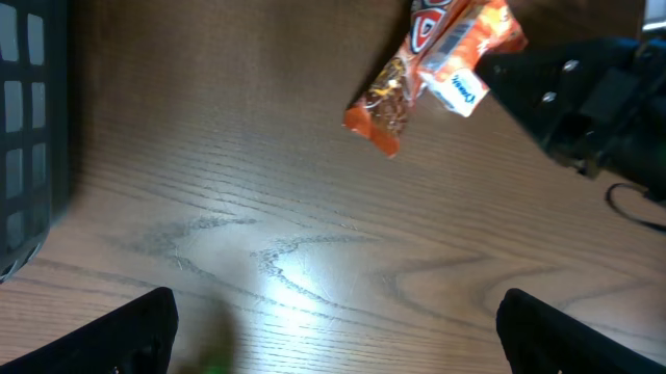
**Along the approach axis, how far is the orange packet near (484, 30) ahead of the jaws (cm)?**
18.6 cm

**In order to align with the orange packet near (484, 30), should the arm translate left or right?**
right

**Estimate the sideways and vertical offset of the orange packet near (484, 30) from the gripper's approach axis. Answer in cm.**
right 10.3 cm; up 6.8 cm

